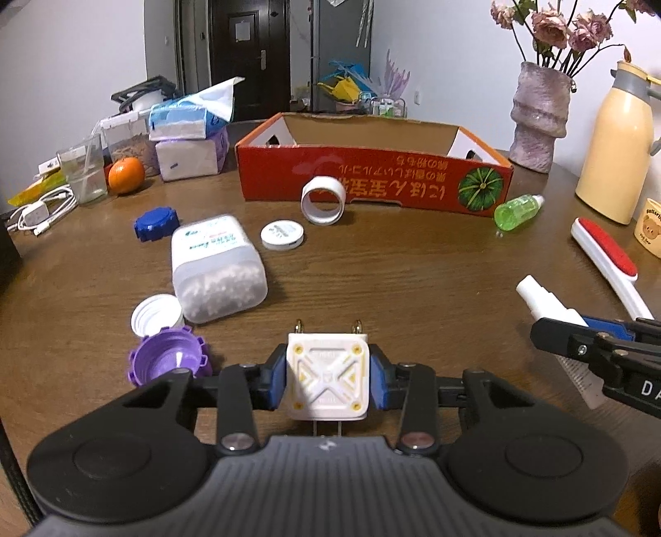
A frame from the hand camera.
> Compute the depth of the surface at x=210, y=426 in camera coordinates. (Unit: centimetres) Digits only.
14.8
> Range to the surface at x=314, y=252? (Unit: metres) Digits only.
0.276
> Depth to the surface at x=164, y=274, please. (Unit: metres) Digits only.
0.250
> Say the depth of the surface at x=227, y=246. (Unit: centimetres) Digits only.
20.7
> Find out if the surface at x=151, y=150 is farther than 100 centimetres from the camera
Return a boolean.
false
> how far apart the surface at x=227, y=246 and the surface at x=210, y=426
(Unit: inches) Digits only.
4.7
